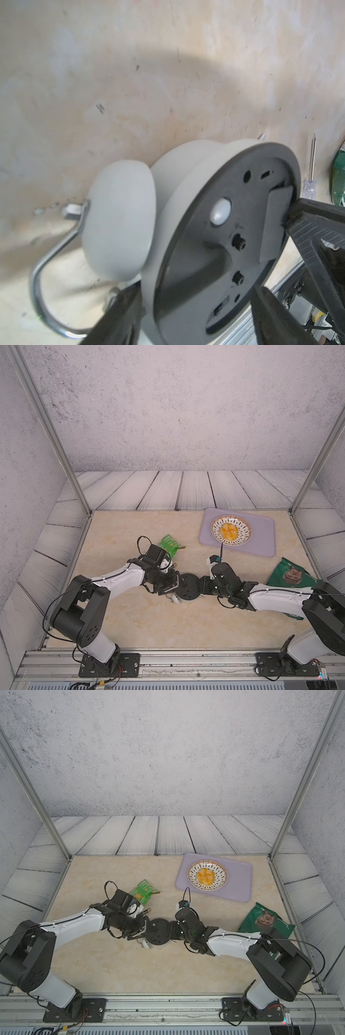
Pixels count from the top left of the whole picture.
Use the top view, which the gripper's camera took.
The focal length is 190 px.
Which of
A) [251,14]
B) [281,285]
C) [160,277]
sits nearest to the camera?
[160,277]

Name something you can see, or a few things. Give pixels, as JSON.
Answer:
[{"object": "thin clear-handled screwdriver", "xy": [311, 171]}]

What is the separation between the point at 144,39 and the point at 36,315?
0.14 m

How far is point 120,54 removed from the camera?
91 mm

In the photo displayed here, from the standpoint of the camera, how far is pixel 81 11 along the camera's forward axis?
0.08 metres

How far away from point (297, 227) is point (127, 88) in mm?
124

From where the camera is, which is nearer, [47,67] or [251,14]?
[47,67]

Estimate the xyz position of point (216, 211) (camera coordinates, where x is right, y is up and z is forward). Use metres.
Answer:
(0.019, -0.015, 0.078)

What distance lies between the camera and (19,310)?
9.9 cm

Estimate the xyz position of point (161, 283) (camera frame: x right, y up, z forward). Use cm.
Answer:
(-0.4, -3.8, 6.9)

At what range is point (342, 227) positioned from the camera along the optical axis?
4.05 inches

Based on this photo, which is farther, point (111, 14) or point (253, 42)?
point (253, 42)

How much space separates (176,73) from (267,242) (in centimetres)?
10.7

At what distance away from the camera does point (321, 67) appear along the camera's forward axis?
192 mm

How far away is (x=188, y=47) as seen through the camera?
10.7 centimetres

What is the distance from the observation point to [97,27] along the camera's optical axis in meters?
0.08

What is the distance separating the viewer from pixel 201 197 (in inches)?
2.80
